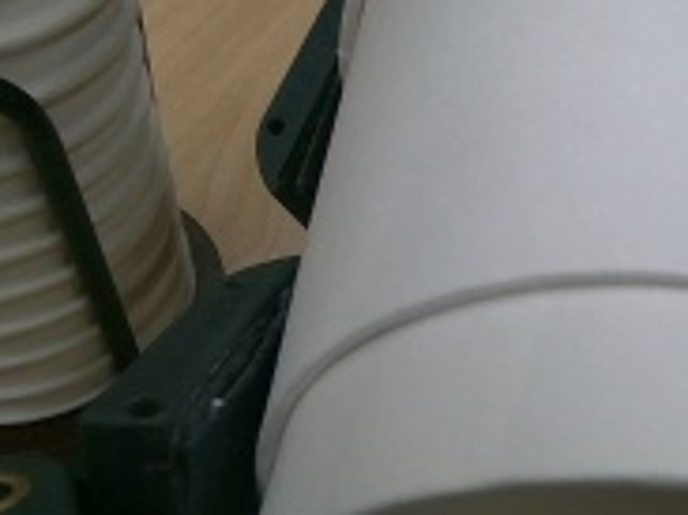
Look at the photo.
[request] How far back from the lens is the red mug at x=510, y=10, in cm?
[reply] Not in the image
